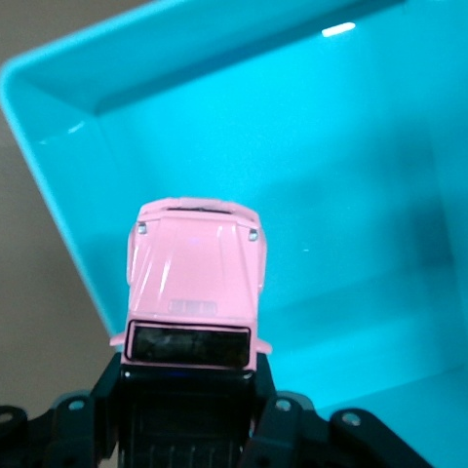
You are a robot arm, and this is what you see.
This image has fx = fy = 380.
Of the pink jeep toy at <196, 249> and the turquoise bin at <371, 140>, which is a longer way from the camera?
turquoise bin
